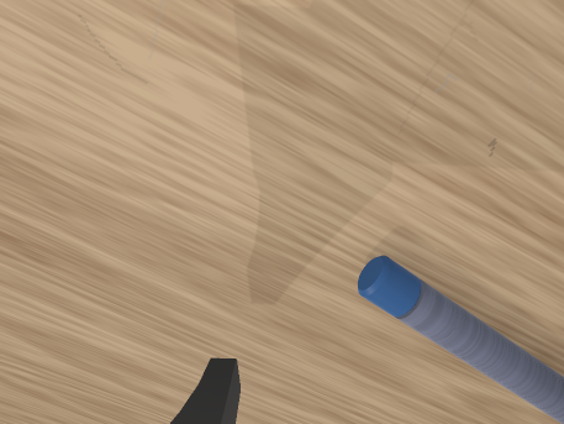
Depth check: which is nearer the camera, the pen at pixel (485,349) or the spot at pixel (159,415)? The pen at pixel (485,349)
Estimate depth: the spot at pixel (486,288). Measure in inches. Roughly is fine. 5 in
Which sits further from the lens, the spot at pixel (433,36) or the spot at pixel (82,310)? The spot at pixel (82,310)
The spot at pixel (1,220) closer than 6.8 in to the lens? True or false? True
